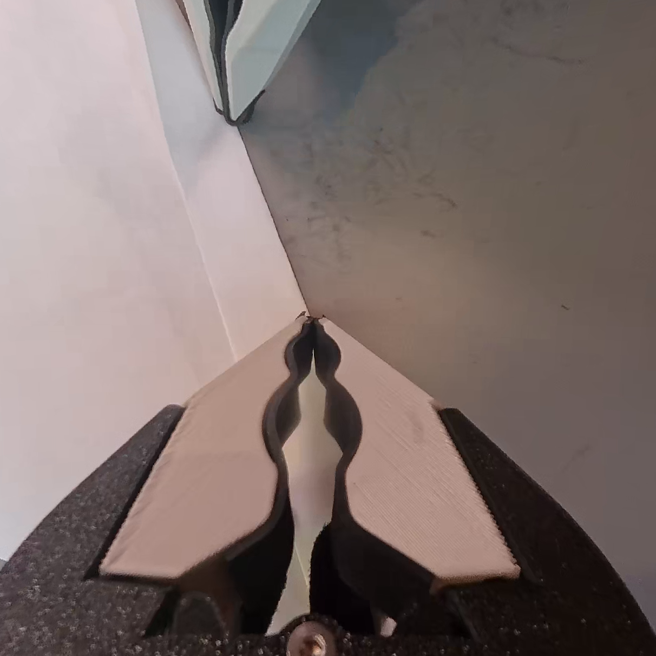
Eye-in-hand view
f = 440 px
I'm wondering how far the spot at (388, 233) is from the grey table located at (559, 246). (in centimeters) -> 6.2 centimetres
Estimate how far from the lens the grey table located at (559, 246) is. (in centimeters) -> 16.3 centimetres
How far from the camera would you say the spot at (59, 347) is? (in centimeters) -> 15.0 centimetres
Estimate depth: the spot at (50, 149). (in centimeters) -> 16.4 centimetres
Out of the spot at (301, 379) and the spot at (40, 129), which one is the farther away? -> the spot at (40, 129)
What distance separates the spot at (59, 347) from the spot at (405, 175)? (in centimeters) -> 13.8 centimetres
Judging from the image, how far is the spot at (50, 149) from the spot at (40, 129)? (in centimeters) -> 0.8 centimetres
